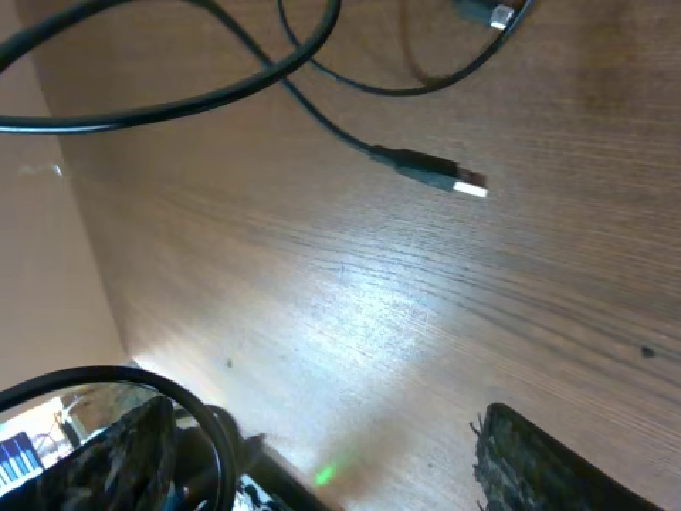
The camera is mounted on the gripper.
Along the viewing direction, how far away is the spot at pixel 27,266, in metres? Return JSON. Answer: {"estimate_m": 0.754}
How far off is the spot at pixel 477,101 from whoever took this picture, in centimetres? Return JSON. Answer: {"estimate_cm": 22.1}
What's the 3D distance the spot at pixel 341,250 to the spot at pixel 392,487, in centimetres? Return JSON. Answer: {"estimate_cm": 21.4}
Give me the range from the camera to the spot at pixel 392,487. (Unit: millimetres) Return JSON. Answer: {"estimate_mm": 391}
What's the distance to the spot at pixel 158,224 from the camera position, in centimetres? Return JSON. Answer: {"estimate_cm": 56.0}
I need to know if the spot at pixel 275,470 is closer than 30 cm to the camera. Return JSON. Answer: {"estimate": false}
